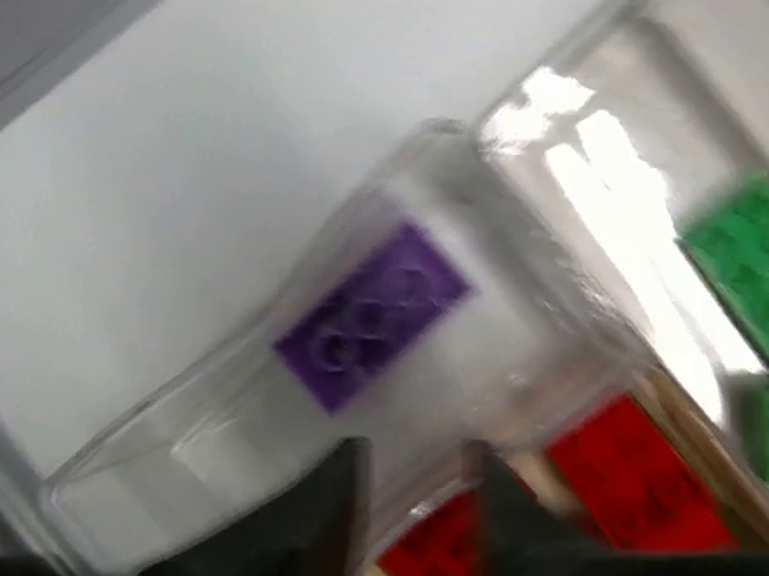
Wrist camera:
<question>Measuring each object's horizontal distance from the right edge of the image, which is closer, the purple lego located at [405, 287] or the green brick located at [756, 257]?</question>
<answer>The green brick</answer>
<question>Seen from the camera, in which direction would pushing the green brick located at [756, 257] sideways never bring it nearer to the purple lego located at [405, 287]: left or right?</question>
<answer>Right</answer>
